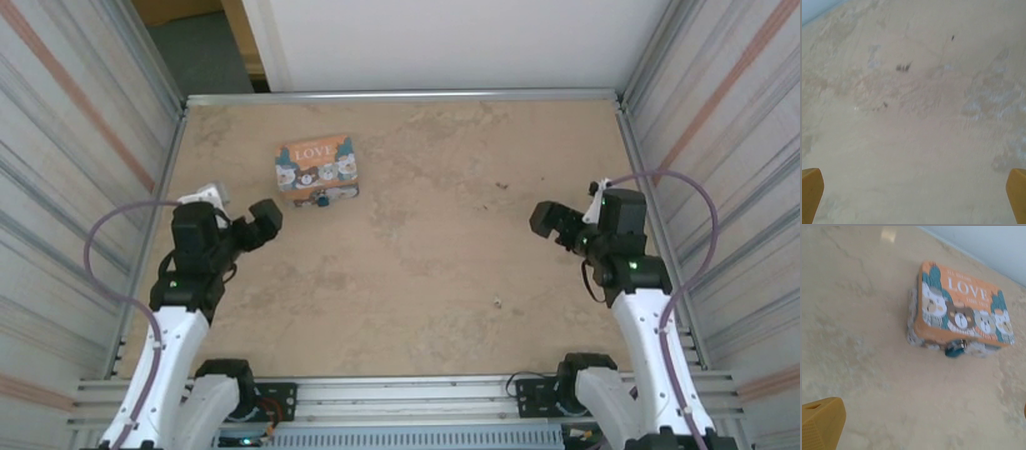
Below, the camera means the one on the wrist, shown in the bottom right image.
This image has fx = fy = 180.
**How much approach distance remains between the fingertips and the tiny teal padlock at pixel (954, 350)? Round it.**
Approximately 20 centimeters.

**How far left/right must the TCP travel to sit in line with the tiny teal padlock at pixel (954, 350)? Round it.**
Something like 4 centimeters to the right.

